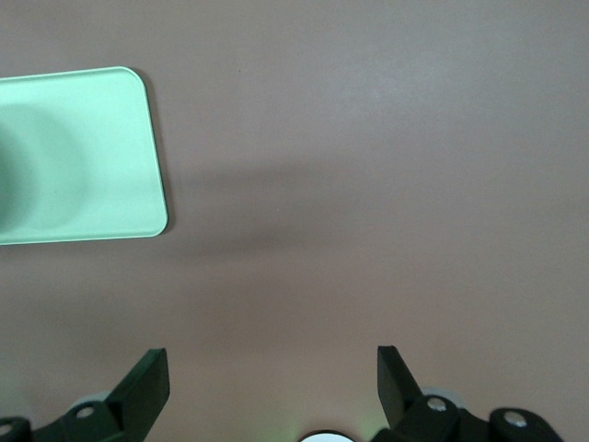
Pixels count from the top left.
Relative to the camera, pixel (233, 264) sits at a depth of 0.607 m.
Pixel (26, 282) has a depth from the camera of 0.652 m.
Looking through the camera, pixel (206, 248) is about 0.602 m away.
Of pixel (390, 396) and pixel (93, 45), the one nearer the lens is pixel (390, 396).
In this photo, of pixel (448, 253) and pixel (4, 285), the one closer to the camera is pixel (448, 253).
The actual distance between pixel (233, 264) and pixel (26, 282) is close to 0.396 m.
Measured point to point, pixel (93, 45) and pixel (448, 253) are 0.633 m apart.
